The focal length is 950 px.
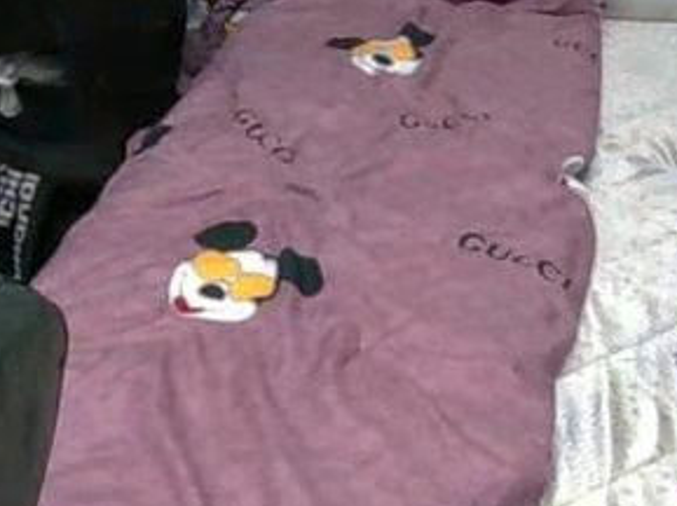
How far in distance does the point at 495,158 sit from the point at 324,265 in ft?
0.751

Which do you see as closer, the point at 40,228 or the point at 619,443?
the point at 619,443

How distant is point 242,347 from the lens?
679 millimetres

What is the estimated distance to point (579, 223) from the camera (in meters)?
0.818

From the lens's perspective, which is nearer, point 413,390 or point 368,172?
point 413,390

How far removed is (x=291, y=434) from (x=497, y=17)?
743mm

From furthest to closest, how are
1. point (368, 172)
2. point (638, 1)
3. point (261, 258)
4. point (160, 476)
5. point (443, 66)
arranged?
point (638, 1)
point (443, 66)
point (368, 172)
point (261, 258)
point (160, 476)

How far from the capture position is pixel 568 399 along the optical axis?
659 millimetres

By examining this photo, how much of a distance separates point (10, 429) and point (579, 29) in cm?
116.1

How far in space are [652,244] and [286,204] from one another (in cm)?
31.5

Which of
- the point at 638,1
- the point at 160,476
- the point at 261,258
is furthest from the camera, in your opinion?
the point at 638,1

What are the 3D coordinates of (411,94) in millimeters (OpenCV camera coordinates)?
(75, -167, 1021)

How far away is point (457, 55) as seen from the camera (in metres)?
1.098

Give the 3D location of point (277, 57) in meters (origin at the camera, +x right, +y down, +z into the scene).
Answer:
(-0.072, -0.225, 1.106)

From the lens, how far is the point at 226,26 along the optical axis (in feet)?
4.201

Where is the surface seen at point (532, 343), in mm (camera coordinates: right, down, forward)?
(136, 64, 679)

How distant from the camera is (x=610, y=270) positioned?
790mm

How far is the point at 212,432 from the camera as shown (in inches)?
23.60

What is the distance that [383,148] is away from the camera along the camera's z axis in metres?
0.921

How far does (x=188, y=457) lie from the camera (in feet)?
1.893

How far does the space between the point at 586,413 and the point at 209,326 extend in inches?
10.79

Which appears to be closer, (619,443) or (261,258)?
(619,443)

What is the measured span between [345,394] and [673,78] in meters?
0.688
